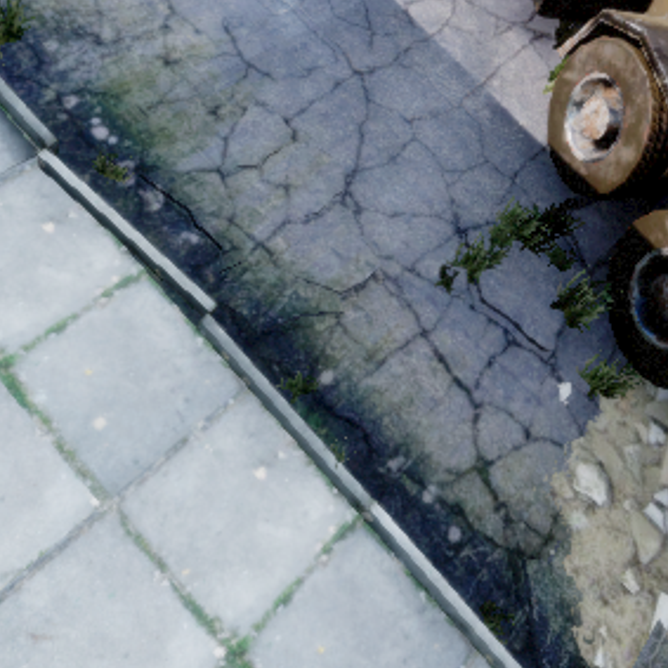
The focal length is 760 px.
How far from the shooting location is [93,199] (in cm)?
478

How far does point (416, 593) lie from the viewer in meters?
4.67

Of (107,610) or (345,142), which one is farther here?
(345,142)

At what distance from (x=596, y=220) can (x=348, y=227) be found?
2209mm

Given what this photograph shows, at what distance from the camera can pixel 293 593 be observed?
4.47 meters

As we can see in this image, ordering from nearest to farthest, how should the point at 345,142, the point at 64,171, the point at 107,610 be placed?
the point at 107,610
the point at 64,171
the point at 345,142

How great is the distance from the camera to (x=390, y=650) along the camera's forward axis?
4519 millimetres

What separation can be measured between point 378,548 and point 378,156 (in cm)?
284

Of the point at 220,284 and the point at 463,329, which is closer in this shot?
the point at 220,284

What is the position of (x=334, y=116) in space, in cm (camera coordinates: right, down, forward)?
(1, -174, 579)

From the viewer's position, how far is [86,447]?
4.41m

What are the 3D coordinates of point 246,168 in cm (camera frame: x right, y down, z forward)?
(-62, -122, 537)

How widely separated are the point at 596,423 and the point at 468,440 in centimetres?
100

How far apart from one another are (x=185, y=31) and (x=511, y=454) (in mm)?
3947

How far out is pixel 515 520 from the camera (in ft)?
16.5

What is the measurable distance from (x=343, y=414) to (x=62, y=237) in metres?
2.08

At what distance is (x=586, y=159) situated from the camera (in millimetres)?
5838

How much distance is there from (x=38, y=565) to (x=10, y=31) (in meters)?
3.42

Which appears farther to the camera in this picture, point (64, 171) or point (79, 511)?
point (64, 171)

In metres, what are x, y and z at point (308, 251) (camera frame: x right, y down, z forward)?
(-0.17, -0.60, 5.26)

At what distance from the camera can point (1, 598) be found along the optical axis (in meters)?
4.06

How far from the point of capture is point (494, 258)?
18.0 ft

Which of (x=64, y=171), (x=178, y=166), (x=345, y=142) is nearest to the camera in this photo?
(x=64, y=171)
